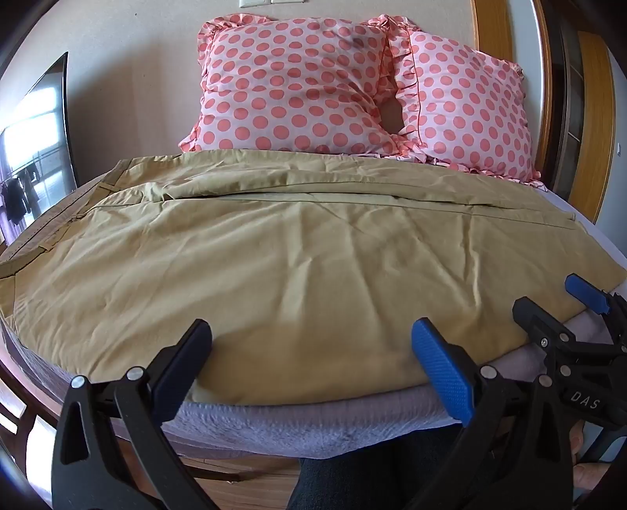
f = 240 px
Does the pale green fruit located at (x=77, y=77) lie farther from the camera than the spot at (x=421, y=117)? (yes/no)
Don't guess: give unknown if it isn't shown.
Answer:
unknown
